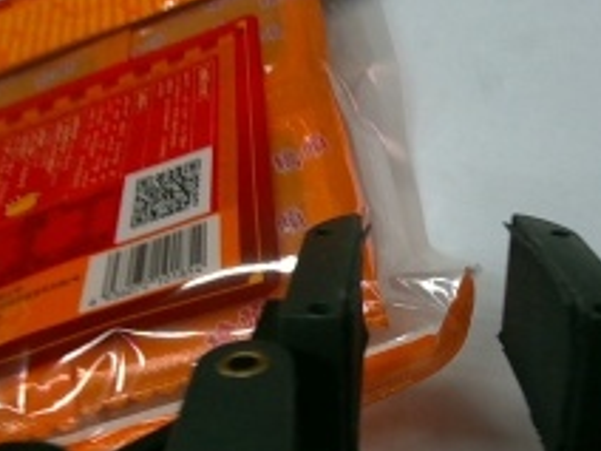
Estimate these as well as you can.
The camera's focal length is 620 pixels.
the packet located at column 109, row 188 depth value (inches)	7.1
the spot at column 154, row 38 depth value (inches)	8.8
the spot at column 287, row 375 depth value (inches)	2.7
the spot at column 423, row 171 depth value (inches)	6.6
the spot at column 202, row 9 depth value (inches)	8.9
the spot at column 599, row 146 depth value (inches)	5.9
